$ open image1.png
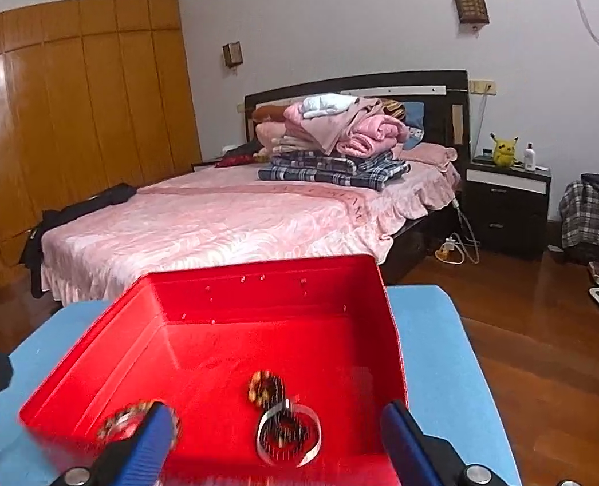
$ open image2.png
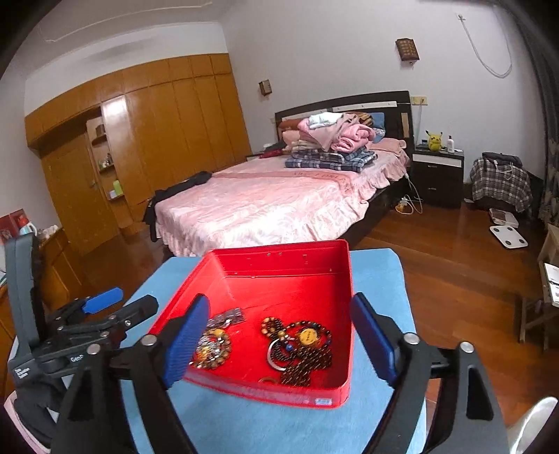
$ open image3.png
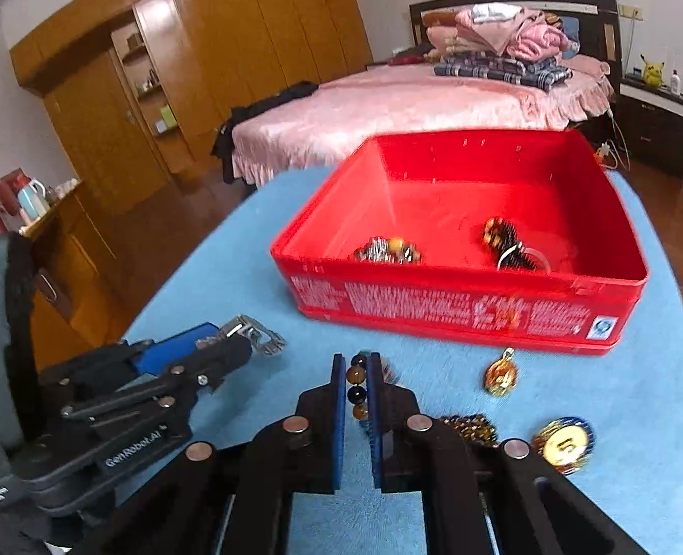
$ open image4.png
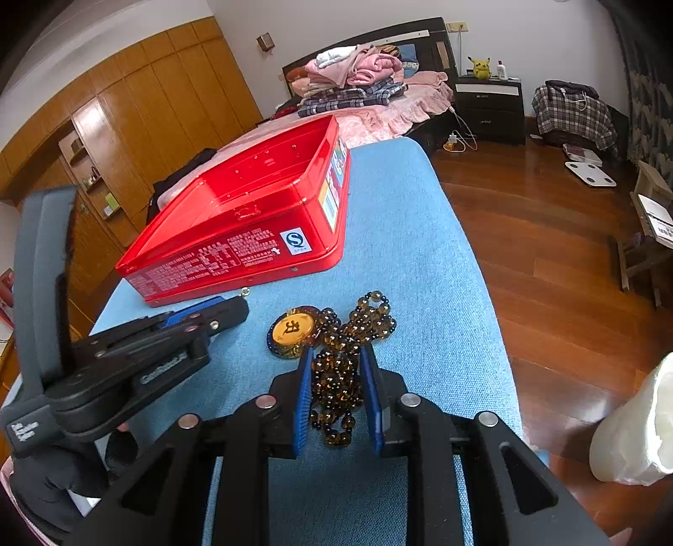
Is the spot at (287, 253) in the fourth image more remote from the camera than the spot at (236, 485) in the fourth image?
yes

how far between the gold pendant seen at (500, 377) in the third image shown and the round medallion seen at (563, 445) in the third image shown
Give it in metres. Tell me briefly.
Approximately 0.06 m.

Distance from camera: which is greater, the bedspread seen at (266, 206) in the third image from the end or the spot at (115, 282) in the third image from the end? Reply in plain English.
Farther: the spot at (115, 282) in the third image from the end

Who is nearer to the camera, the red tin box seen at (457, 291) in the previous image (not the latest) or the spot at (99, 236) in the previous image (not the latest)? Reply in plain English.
The red tin box seen at (457, 291) in the previous image (not the latest), I think.

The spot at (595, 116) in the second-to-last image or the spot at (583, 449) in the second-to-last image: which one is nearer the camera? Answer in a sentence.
The spot at (583, 449) in the second-to-last image is closest.

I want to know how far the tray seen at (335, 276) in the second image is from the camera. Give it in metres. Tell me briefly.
Looks like 0.34 m.

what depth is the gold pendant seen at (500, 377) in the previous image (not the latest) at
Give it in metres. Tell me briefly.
Somewhere near 0.16 m.

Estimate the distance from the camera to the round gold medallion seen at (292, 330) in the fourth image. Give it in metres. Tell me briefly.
Looks like 0.15 m.

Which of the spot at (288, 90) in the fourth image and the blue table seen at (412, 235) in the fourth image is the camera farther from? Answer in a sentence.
It would be the spot at (288, 90) in the fourth image.

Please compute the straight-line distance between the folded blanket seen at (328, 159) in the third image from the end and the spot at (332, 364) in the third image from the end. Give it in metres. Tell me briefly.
Just about 1.24 m.

